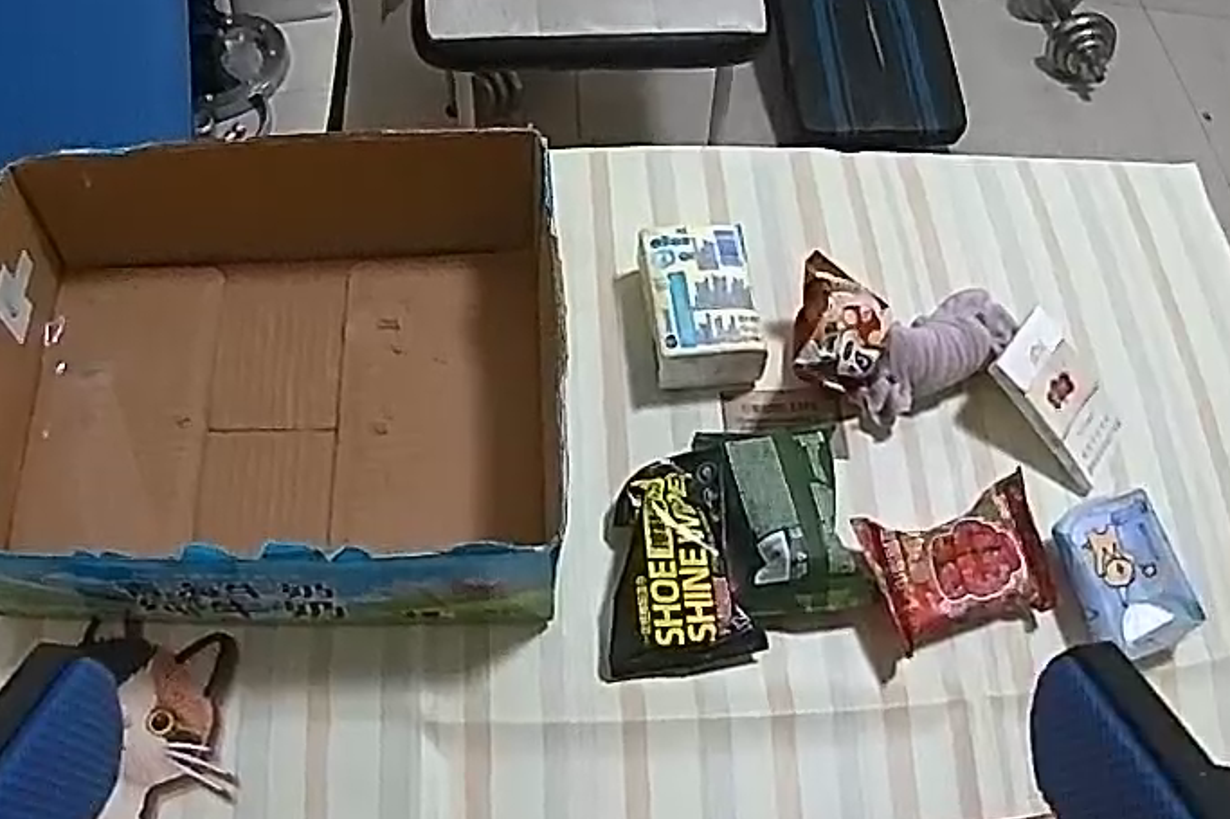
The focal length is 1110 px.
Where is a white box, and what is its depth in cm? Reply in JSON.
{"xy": [701, 299], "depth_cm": 61.4}
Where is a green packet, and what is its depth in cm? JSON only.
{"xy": [800, 567], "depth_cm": 53.6}
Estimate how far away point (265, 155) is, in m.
0.598
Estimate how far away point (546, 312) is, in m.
0.589
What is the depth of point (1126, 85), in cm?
179.3
